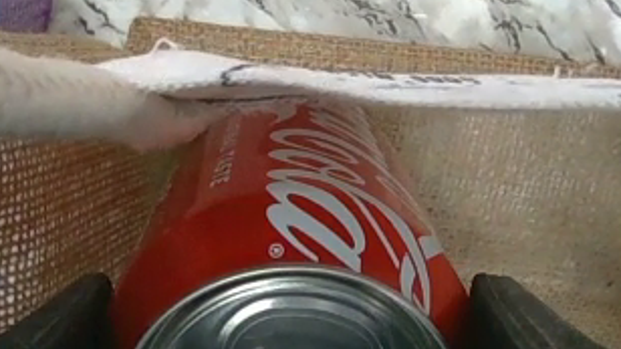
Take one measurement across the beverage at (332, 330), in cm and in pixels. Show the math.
True size ≈ 5.5 cm
Edges: (117, 330), (460, 330)
Size in the image = 460 − 117 = 343 px
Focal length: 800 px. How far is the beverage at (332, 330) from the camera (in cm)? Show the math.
Distance = focal length × true size ÷ size in the image = 800 × 5.5 ÷ 343 = 12.8 cm
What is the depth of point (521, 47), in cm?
24.5
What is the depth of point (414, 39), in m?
0.248
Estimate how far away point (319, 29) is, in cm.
25.0
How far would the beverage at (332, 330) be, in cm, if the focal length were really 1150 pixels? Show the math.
Distance = focal length × true size ÷ size in the image = 1150 × 5.5 ÷ 343 = 18.4 cm
